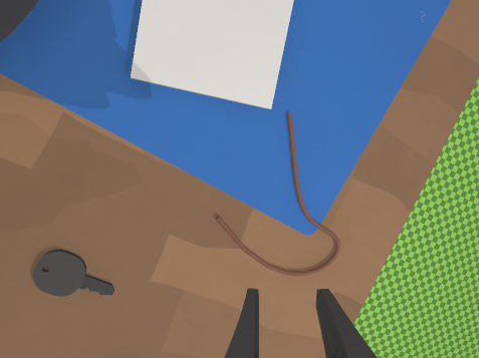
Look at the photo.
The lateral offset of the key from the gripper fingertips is 12.8 centimeters left.
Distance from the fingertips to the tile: 15.0 centimeters.
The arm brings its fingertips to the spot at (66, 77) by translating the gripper 12.0 centimeters left, 6.9 centimeters up and 9.9 centimeters forward.
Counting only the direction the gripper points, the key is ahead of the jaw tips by 7.1 centimeters.
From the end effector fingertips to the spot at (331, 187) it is 13.2 centimeters.
